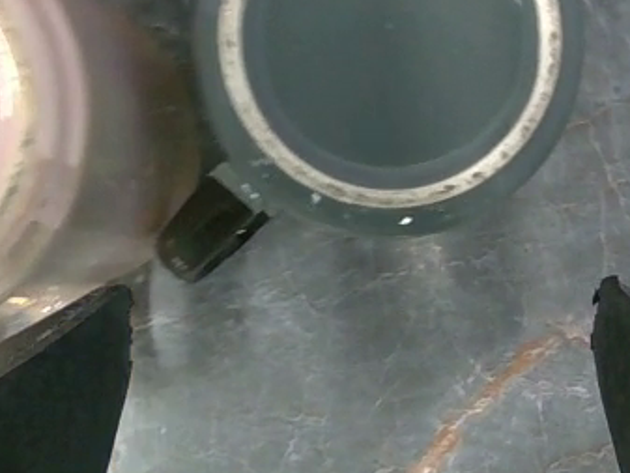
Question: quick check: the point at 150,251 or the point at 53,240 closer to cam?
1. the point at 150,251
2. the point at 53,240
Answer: 2

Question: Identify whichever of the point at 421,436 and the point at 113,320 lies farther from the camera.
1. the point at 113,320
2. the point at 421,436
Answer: 2

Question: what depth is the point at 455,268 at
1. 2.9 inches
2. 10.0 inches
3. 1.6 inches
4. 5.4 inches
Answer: 2

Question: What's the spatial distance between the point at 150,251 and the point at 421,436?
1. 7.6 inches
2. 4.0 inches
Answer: 2

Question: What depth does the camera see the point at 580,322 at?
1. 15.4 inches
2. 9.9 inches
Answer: 2

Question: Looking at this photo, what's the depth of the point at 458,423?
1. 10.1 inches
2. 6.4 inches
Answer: 1

